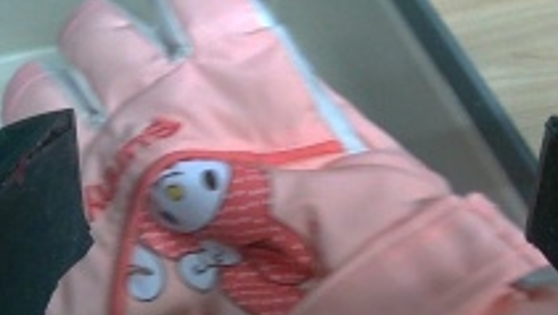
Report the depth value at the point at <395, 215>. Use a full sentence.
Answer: The point at <395, 215> appears at a camera distance of 12.2 cm.
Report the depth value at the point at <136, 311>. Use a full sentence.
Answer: The point at <136, 311> appears at a camera distance of 13.4 cm.
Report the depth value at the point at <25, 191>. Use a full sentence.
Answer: The point at <25, 191> appears at a camera distance of 7.9 cm.
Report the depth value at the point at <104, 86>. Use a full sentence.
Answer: The point at <104, 86> appears at a camera distance of 15.5 cm.
